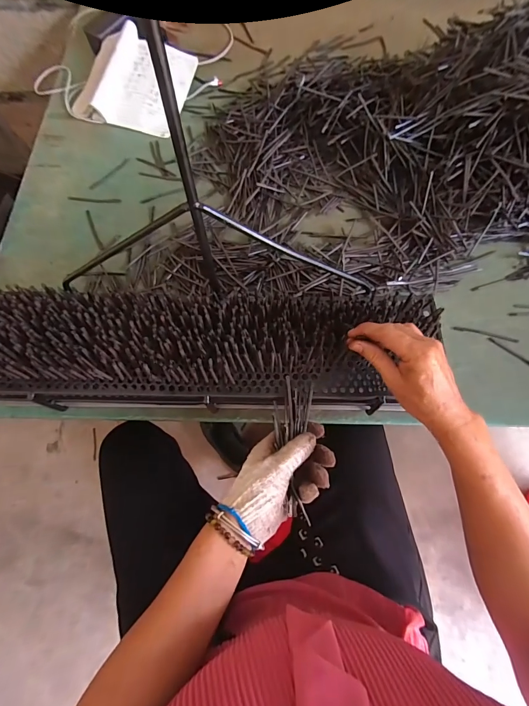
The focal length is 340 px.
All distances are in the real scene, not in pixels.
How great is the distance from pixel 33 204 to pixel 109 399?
1.426 ft

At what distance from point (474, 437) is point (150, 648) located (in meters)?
0.337

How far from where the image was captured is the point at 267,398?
0.413 metres

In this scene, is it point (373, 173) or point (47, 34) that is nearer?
point (373, 173)

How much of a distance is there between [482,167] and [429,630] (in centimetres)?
68.3

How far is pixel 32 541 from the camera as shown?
3.324 ft

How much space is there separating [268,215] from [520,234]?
17.35 inches

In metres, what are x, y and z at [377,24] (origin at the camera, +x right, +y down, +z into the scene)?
(0.273, -0.789, 0.809)

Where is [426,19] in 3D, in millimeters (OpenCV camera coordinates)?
(388, -798, 807)

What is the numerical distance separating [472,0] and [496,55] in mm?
436

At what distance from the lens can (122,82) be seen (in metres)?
0.704

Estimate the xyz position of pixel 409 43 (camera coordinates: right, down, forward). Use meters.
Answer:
(0.333, -0.712, 0.776)

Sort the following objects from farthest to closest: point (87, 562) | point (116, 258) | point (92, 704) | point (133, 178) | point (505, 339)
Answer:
point (87, 562) > point (133, 178) > point (116, 258) > point (505, 339) > point (92, 704)

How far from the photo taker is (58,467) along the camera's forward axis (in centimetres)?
102.4

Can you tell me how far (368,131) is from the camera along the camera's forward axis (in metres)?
0.607

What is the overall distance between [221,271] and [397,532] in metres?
0.468

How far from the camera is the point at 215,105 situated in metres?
0.713

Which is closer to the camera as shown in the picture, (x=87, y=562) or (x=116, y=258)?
(x=116, y=258)

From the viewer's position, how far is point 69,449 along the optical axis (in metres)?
1.049

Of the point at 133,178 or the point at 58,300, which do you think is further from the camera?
the point at 133,178

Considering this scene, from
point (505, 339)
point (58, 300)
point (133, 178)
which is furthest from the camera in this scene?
point (133, 178)

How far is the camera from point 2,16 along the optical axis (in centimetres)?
92.6

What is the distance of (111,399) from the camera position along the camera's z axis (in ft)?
1.509
